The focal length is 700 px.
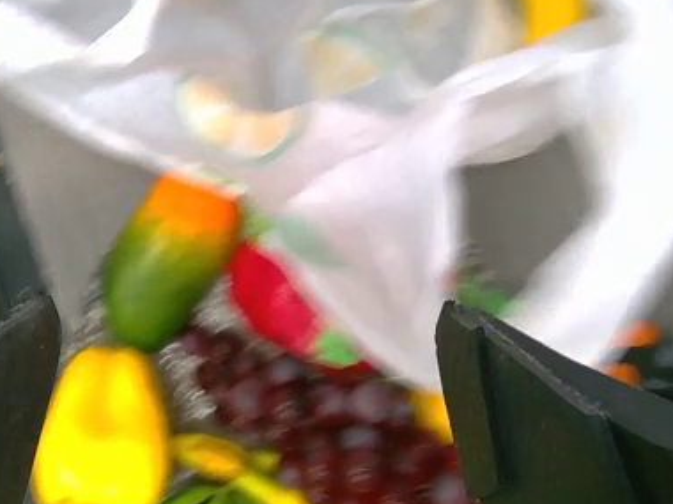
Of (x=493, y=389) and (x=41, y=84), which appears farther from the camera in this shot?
(x=41, y=84)

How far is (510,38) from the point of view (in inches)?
18.14

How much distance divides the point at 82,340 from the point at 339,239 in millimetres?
208

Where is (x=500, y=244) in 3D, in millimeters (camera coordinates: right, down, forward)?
(103, -5, 453)

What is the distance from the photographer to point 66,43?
0.831 feet

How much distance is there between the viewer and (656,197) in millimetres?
193

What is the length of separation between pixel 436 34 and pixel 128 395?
0.973 ft

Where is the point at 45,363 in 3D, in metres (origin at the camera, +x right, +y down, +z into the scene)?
(-0.059, 0.023, 0.135)

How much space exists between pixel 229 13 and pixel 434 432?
0.953 feet

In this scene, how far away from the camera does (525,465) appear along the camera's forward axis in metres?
0.110

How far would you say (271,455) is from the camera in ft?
1.234

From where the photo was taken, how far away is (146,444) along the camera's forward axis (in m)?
0.348

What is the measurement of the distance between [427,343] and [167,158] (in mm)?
139

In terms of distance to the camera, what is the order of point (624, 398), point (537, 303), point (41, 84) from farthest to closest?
point (41, 84) > point (537, 303) > point (624, 398)

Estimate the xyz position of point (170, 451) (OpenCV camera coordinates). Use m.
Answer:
(-0.087, 0.105, 0.359)

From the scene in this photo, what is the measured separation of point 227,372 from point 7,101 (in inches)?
9.14

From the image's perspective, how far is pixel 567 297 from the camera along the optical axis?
193 millimetres

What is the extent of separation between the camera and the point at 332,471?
328mm

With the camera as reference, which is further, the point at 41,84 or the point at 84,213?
the point at 84,213

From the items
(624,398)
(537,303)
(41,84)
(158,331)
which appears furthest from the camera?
(158,331)

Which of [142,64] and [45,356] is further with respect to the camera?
[142,64]

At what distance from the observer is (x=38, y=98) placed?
29.4 centimetres

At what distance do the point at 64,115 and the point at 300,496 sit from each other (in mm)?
219
